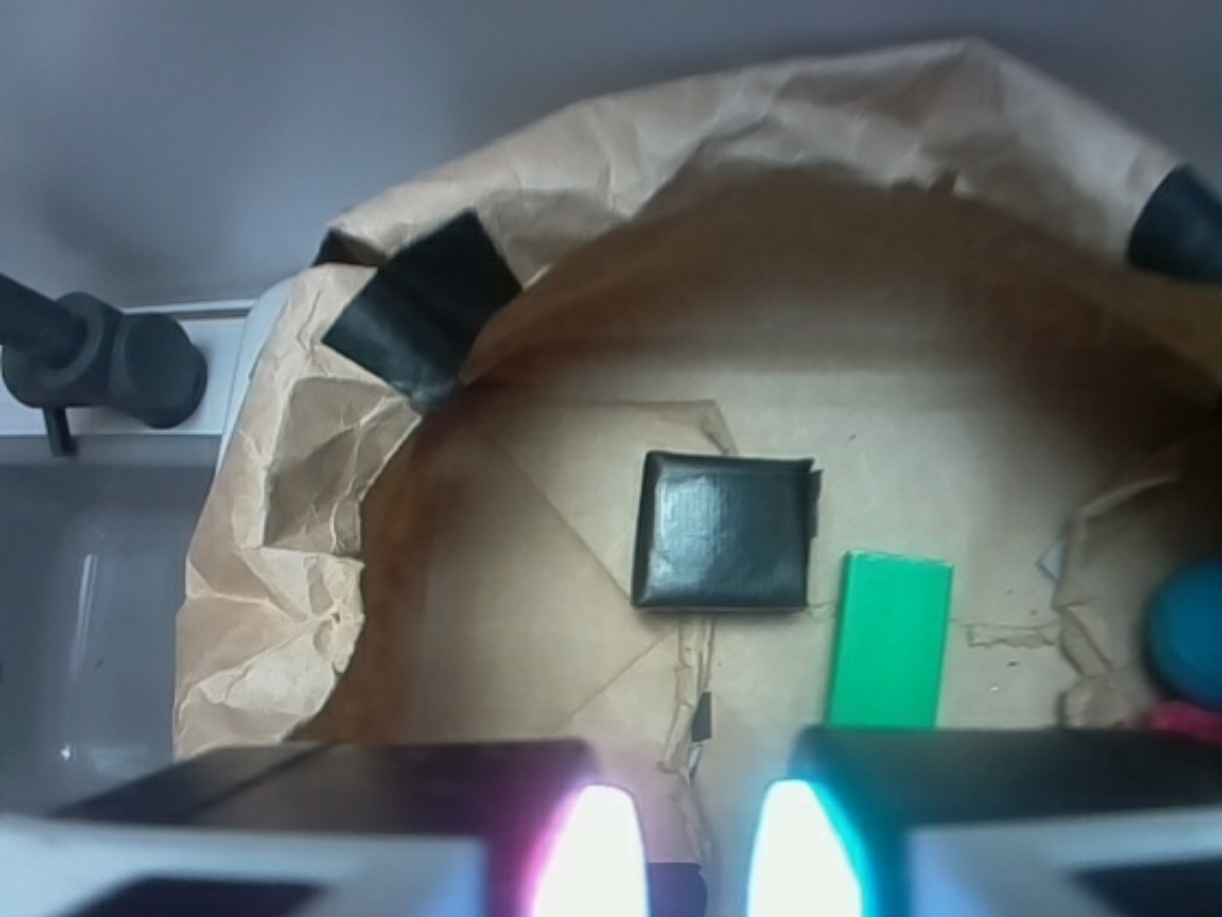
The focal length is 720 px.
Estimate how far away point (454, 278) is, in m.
0.142
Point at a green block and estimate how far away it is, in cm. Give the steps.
Location: (895, 610)
Opposite edges: (836, 637), (944, 649)
Apparent span = sqrt((944 - 836)^2 + (649 - 637)^2) = 109 px
True span: about 2.9 cm
Distance from the camera = focal length * true span / apparent span = 720 * 2.9 / 109 = 19.2 cm
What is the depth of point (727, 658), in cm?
21.1
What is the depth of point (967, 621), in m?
0.202
